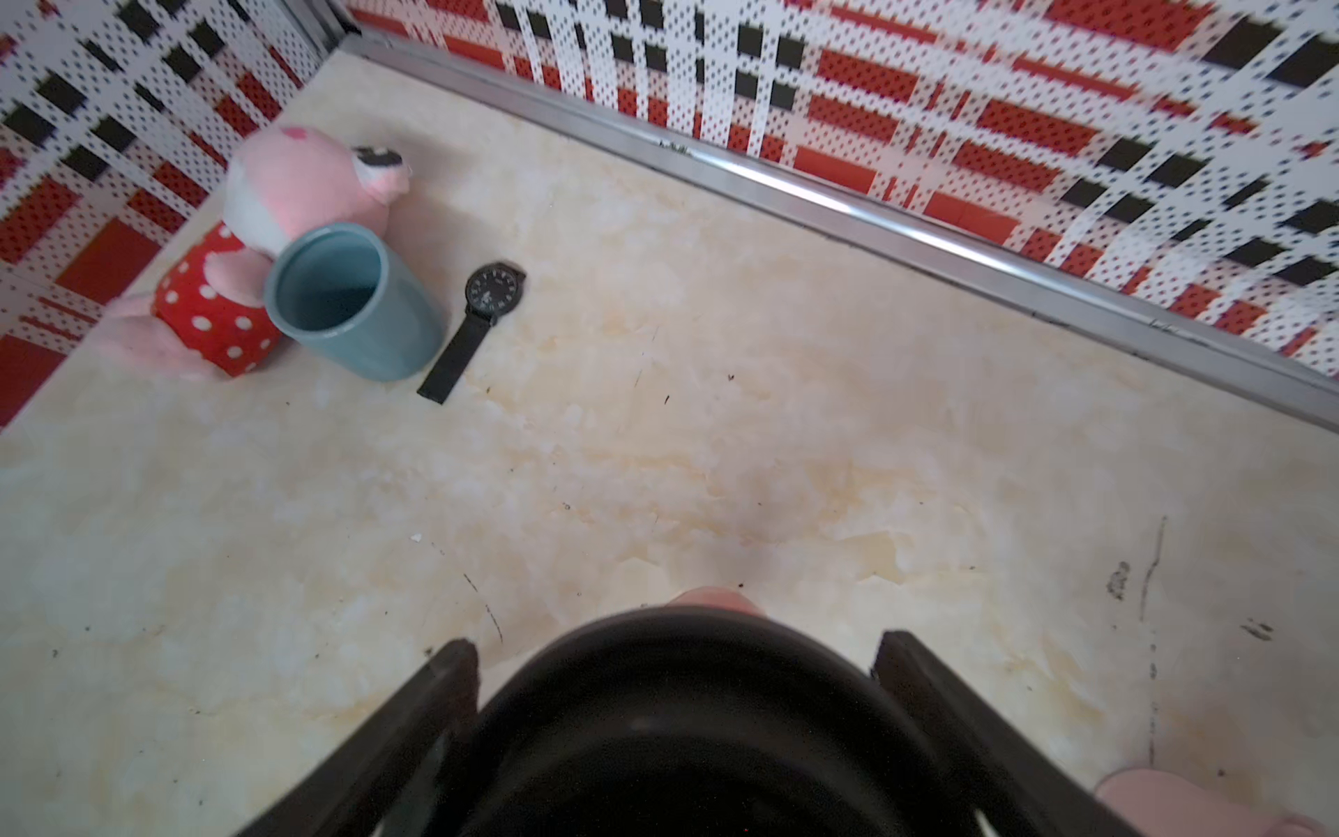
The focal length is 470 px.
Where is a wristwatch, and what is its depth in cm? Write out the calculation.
Pixel: (495, 283)
Edges: (442, 403), (505, 264)
Span in the image = √((505 − 442)² + (403 − 264)²) = 153 px
Actual span ≈ 10.8 cm
Distance = focal length × actual span ÷ span in the image = 470 × 10.8 ÷ 153 = 33.2 cm
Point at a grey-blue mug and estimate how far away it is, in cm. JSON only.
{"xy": [383, 318], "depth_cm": 28.9}
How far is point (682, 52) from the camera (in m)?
0.369
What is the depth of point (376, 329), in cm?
29.0
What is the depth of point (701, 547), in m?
0.298
